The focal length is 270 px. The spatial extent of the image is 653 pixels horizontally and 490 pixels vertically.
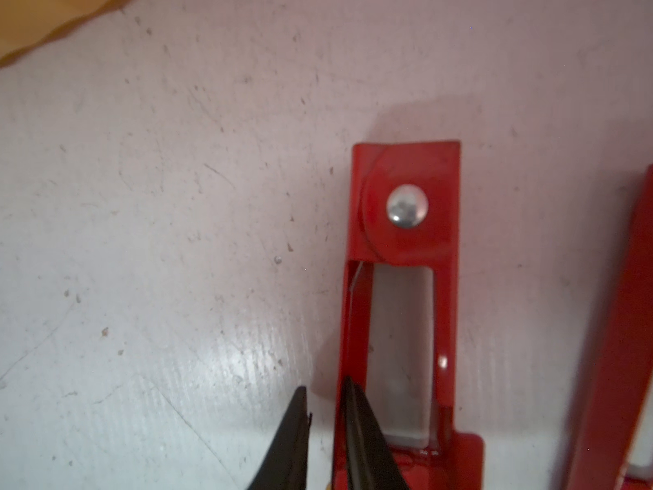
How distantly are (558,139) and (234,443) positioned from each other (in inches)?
6.29

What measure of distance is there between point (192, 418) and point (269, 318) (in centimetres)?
5.3

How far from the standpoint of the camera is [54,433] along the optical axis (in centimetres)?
12.3

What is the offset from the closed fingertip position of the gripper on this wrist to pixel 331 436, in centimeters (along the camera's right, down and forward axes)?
(-0.1, 2.0, 1.4)

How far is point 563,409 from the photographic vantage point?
97 millimetres

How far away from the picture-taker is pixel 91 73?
0.10 meters

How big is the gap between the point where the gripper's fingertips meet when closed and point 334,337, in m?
0.02

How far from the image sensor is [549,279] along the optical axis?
0.305 ft

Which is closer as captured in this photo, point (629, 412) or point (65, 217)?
point (629, 412)

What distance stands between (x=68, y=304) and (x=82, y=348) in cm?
1.8

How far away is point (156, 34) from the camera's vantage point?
0.318 feet

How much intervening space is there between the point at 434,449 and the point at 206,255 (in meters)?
0.11

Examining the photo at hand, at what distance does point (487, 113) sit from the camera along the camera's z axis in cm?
8.9

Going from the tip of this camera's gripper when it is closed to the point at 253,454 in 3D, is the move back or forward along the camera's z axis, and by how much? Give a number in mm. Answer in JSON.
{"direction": "forward", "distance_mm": 19}

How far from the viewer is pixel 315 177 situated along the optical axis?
0.320 feet

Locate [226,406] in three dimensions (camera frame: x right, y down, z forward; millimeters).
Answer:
(-40, 61, 113)

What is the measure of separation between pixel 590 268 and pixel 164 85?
15.9cm

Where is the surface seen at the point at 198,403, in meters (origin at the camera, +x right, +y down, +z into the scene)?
(-0.052, 0.060, 0.114)

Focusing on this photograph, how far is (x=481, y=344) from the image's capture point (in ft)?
0.32

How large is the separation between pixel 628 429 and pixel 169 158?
16.8cm

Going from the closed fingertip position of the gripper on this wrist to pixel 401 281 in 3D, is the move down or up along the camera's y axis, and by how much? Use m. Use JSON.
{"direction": "up", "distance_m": 0.039}

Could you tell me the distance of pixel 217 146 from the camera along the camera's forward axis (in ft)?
0.33

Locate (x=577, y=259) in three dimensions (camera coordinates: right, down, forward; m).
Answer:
(0.086, 0.005, 0.091)
